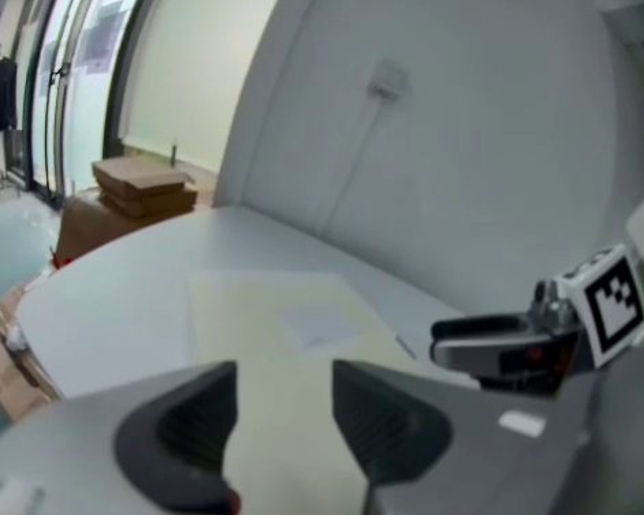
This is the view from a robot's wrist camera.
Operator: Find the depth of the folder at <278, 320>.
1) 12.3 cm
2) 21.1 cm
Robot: 2) 21.1 cm
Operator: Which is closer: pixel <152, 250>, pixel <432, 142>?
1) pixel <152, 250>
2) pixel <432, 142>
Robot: 1) pixel <152, 250>
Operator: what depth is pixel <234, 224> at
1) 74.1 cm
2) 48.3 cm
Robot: 2) 48.3 cm
